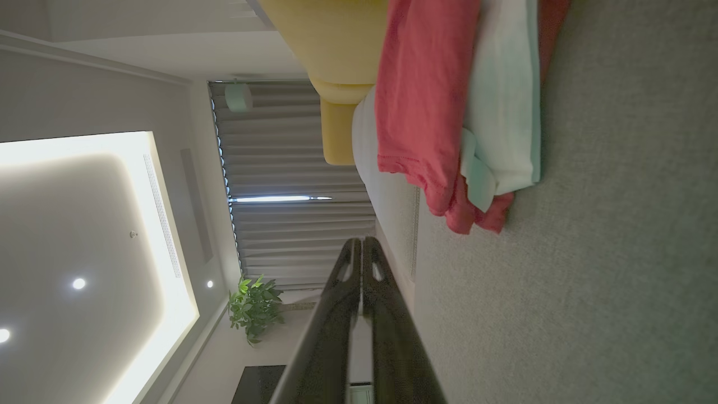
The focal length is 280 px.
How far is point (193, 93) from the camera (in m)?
3.27
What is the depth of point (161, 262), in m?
2.69
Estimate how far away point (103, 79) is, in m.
2.12
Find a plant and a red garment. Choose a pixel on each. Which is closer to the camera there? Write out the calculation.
Plant: at (255, 302), depth ≈ 337.8 cm
Red garment: at (427, 52), depth ≈ 16.3 cm
Compare the depths: 16.3 < 337.8
Answer: red garment
